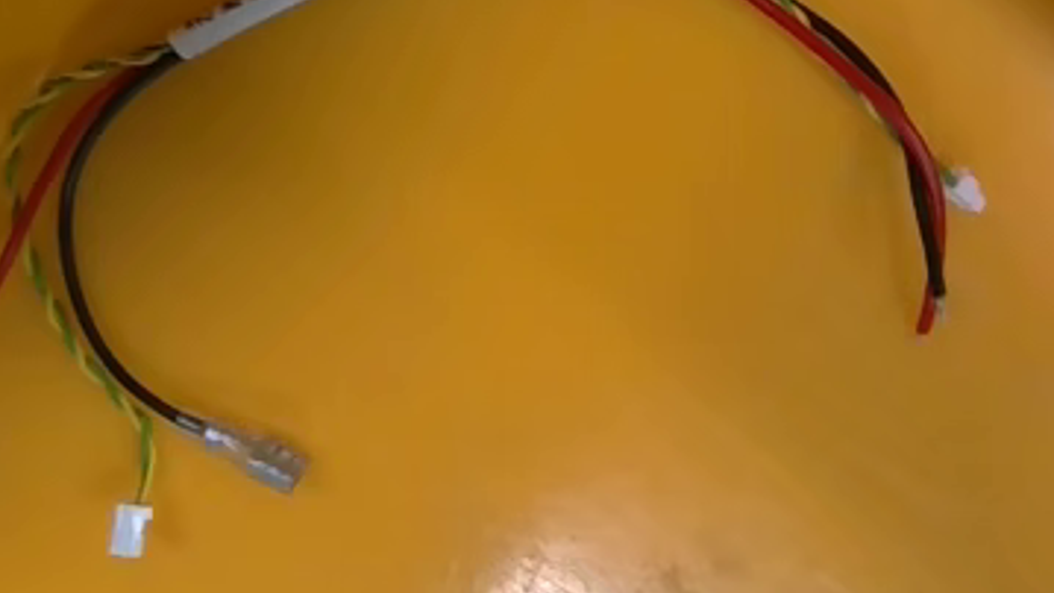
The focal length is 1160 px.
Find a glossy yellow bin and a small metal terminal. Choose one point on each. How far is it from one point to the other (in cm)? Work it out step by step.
Glossy yellow bin: pixel (600, 374), depth ~ 17.6 cm
Small metal terminal: pixel (280, 465), depth ~ 18.7 cm
Difference across the image ~ 5.3 cm
Depth difference = 18.7 - 17.6 = 1.1 cm
Straight-line distance = sqrt(difference across the image**2 + depth difference**2) = sqrt(5.3**2 + 1.1**2) = 5.4 cm
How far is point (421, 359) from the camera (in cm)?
17.8
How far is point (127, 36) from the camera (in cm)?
16.4
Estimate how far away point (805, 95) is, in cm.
15.6
